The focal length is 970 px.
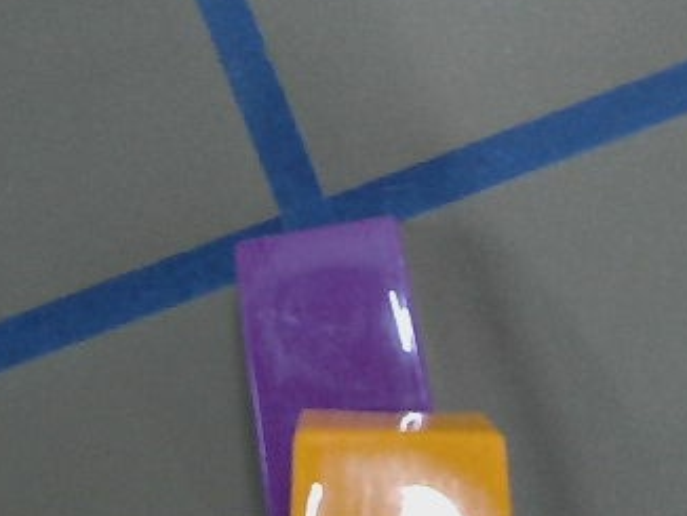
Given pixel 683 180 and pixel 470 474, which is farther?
pixel 683 180

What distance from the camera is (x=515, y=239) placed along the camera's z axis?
0.659 feet

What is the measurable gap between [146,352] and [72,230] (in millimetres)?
30

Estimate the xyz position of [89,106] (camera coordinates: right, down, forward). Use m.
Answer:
(-0.054, -0.032, 0.203)

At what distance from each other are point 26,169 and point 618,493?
0.14 m

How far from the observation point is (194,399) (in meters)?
0.20

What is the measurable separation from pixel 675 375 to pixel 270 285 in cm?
8.4

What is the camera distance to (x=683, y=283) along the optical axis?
20.0 centimetres

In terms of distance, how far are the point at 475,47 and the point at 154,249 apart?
7.9cm

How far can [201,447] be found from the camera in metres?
0.20

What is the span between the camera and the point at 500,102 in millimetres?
201

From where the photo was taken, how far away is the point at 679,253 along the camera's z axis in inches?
7.88

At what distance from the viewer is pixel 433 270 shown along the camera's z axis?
0.20 m

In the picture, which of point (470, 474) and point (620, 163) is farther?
point (620, 163)

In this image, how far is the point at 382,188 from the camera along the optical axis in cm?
20.2

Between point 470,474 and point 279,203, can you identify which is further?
point 279,203

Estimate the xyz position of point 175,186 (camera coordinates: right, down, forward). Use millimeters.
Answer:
(-35, -15, 203)

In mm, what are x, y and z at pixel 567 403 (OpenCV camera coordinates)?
(46, 29, 201)

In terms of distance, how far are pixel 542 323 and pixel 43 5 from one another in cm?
12.4

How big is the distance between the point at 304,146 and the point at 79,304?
5.8 centimetres

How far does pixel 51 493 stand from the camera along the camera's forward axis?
0.20m
